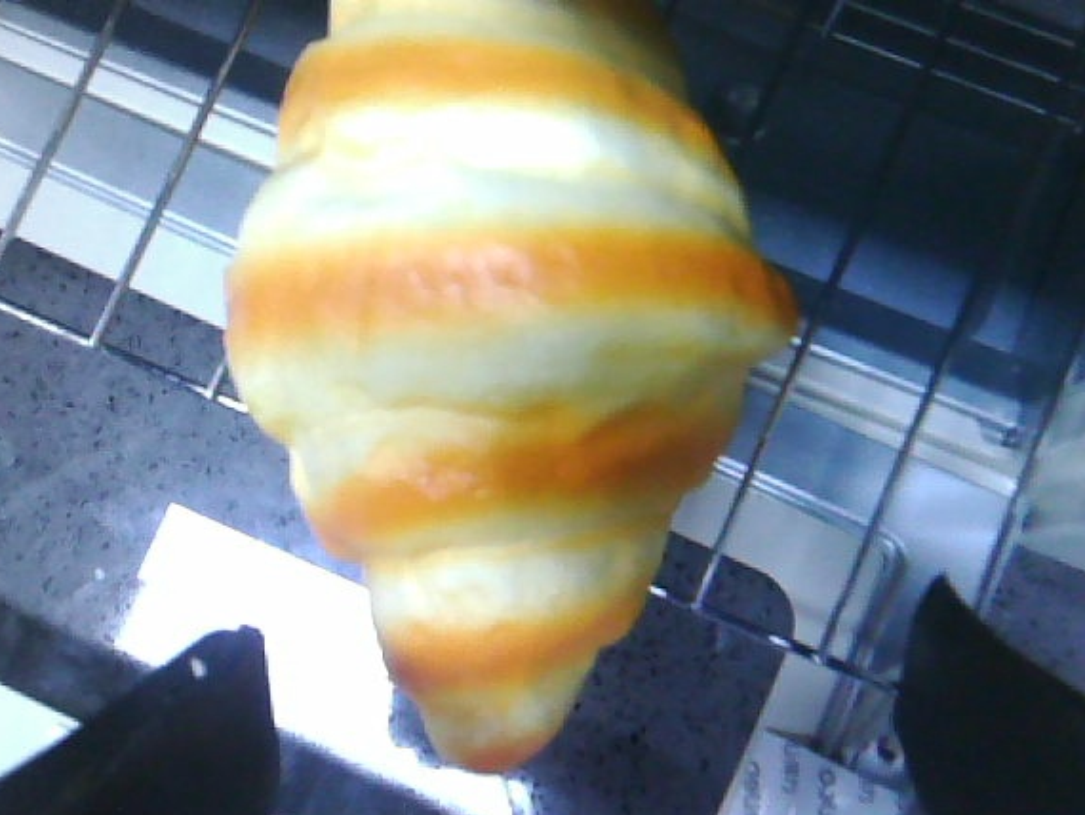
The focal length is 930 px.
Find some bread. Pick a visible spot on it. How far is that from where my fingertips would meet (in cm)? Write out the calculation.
Where the fingertips would meet: pixel (587, 692), depth: about 11.7 cm
Bread: pixel (503, 362), depth: about 11.7 cm
Forward = object depth - fingertip depth = 11.7 - 11.7 = 0.0 cm
Right of the fingertips: about -1.0 cm
Down from the fingertips: about -4.1 cm
Distance = sqrt(forward^2 + right^2 + down^2) = sqrt(0.0^2 + (-1.0)^2 + (-4.1)^2) = 4.2 cm
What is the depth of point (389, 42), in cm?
13.0
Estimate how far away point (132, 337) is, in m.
0.240
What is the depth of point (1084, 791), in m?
0.078
